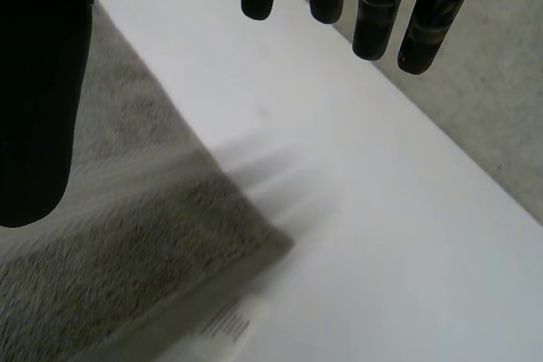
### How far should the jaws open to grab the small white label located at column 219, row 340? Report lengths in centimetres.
2.2

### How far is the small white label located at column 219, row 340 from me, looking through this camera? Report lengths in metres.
0.193

